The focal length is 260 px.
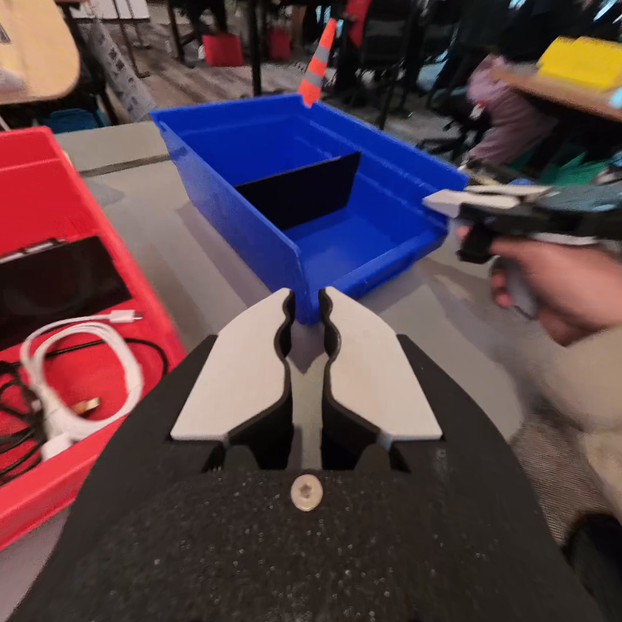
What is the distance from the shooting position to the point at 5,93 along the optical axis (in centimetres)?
25.4

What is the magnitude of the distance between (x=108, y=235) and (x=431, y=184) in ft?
0.99

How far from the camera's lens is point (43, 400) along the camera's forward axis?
178 millimetres

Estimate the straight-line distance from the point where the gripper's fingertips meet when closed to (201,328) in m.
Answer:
0.15

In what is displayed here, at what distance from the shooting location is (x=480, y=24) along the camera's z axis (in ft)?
4.88

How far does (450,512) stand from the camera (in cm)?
4.7

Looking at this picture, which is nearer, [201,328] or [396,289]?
[201,328]

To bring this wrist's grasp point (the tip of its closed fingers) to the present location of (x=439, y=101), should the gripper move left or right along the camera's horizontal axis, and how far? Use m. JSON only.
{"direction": "right", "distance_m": 0.854}

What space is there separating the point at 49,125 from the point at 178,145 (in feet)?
6.40

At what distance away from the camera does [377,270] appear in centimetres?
24.0

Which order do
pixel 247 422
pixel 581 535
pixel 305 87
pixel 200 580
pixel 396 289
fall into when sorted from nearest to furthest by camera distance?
1. pixel 200 580
2. pixel 247 422
3. pixel 581 535
4. pixel 396 289
5. pixel 305 87

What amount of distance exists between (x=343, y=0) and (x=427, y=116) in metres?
1.27

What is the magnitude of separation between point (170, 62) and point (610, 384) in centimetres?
481.5

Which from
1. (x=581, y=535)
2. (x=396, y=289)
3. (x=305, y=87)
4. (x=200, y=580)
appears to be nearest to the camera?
(x=200, y=580)

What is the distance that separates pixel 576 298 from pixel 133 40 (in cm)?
590.5

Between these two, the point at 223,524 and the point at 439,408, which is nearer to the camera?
the point at 223,524

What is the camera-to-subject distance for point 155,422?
6.5cm

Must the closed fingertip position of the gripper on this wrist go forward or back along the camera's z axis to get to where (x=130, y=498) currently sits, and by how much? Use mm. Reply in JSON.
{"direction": "back", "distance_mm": 92}

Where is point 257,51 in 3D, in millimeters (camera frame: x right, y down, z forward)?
(-454, -2198, 2209)

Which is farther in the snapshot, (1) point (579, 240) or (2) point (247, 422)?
(1) point (579, 240)

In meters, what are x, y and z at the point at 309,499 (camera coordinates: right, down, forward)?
(0.000, 0.038, 0.052)

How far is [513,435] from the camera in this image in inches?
8.34

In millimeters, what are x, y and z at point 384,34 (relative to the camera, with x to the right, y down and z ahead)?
(597, -2250, 2123)

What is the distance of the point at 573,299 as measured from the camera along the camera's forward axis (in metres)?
0.19

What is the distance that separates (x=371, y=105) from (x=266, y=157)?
323.0cm

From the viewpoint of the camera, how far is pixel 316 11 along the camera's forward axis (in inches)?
159.41

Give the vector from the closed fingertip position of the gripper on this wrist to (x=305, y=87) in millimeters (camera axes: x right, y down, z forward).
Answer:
(-34, -1386, 1488)
